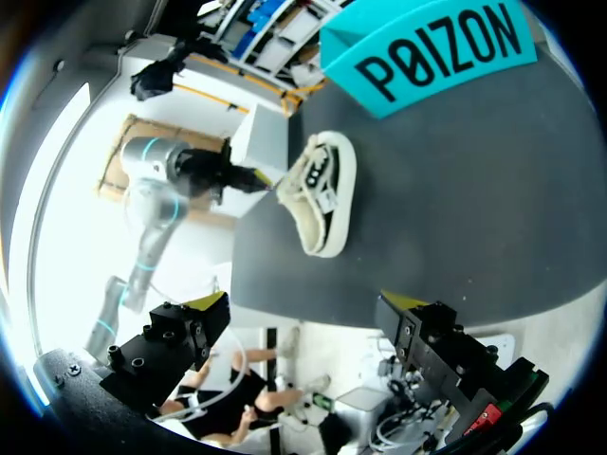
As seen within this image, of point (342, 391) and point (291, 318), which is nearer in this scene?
point (291, 318)

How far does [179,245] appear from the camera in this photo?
136.1 centimetres

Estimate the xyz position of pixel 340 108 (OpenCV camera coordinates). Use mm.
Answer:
(92, -292, 443)

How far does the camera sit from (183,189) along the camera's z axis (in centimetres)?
28.3

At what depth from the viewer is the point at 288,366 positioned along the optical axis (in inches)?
56.72

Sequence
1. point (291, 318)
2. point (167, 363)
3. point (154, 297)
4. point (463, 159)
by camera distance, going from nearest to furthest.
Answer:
point (167, 363) < point (463, 159) < point (291, 318) < point (154, 297)

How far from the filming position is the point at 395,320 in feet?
0.267

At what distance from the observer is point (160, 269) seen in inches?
47.70

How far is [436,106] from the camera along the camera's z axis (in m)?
0.235

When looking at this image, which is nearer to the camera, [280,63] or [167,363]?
[167,363]

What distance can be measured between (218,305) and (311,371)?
158.2cm

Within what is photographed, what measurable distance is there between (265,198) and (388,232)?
47.1 centimetres

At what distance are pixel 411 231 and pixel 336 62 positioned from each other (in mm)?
274

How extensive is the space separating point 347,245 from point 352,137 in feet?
0.740

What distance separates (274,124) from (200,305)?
2.204ft

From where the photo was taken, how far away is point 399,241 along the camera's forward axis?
263 mm

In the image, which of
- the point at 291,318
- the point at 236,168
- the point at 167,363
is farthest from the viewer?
the point at 291,318

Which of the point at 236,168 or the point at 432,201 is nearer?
the point at 432,201

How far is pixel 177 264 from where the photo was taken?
1314 millimetres

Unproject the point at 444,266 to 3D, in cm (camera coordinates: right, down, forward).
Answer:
(17.2, 5.2, 20.1)

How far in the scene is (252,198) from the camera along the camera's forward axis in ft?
2.273

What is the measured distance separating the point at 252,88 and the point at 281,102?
0.390 meters

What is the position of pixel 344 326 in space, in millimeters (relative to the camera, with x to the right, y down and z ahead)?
(67, 171, 303)
